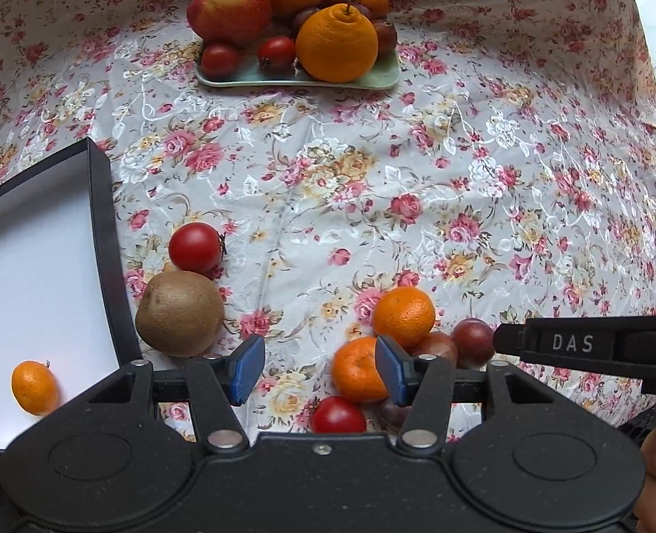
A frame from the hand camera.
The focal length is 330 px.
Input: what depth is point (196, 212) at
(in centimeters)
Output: approx. 22.2 cm
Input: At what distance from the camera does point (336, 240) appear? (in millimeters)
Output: approx. 230 mm
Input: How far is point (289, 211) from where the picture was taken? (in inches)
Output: approx. 9.0 in
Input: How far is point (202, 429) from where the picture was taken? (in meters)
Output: approx. 0.062 m
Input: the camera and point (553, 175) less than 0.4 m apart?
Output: yes
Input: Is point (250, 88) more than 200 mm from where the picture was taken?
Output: yes
